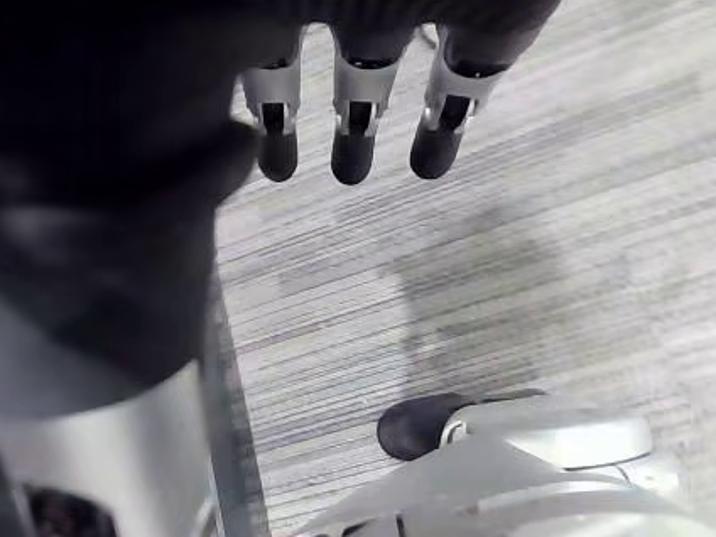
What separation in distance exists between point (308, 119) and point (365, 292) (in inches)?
10.21

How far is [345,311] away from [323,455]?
17.1 cm

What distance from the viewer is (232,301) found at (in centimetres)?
65.8

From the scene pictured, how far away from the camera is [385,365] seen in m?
0.617

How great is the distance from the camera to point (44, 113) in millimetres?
59

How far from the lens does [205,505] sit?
112mm

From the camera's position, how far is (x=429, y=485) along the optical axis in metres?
0.188

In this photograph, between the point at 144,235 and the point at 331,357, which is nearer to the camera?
the point at 144,235

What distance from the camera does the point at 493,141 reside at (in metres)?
0.664

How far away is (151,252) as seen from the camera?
78 mm

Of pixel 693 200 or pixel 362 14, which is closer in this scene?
pixel 362 14

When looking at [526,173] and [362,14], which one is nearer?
[362,14]

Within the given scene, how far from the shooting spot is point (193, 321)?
93mm

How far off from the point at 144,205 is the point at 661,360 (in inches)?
24.71

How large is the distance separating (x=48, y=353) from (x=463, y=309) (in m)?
0.569

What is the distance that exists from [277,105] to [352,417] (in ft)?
1.624

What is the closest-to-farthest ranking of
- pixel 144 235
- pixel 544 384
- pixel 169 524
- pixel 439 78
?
pixel 144 235
pixel 169 524
pixel 439 78
pixel 544 384

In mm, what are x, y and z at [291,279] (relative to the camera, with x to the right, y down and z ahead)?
(-87, 14, 656)

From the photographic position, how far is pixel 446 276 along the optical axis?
63.3 centimetres

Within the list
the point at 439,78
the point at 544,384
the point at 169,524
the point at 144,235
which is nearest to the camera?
the point at 144,235

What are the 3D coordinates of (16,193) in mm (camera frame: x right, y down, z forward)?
(-47, -11, 64)

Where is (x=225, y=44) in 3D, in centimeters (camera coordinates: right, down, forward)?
(-1.8, -3.0, 6.7)

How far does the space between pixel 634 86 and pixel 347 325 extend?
433 mm
